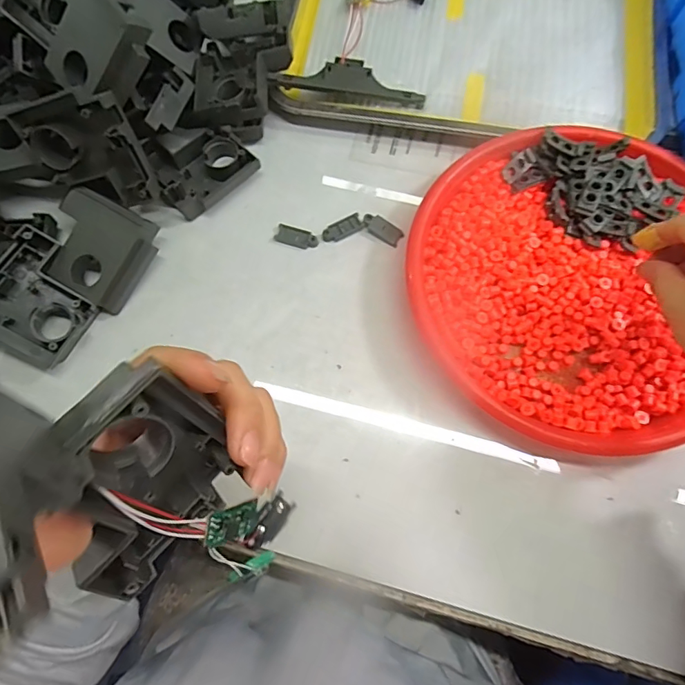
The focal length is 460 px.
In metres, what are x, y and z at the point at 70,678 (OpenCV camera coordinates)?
(-0.160, 0.197, 0.268)

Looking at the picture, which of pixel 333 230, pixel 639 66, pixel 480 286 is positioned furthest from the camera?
pixel 639 66

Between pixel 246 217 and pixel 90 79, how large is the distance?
0.140m

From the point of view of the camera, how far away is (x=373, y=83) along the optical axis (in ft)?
1.341

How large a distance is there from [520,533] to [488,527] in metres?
0.022

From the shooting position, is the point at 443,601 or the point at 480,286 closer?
the point at 443,601

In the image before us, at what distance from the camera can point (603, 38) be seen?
0.427 m

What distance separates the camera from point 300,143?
1.348ft

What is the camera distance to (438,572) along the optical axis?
30.3cm

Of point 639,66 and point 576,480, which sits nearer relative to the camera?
point 576,480

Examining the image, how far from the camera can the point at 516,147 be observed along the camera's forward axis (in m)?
0.368

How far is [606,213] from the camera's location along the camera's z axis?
1.148 feet

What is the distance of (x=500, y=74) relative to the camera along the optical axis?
422mm

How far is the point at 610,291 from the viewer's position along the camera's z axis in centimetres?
34.1

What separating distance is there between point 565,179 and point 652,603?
30.7 centimetres

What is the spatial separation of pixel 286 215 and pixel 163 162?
12.0 cm

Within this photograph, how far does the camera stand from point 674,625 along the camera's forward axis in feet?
0.947

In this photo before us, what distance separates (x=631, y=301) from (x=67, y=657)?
429 mm

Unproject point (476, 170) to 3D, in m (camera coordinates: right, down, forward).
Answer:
(0.108, -0.139, 0.370)

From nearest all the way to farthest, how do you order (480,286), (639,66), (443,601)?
(443,601)
(480,286)
(639,66)

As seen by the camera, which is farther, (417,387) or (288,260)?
(288,260)

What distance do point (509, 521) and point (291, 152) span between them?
34.5 centimetres

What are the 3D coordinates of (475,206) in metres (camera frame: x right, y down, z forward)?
(0.106, -0.108, 0.364)
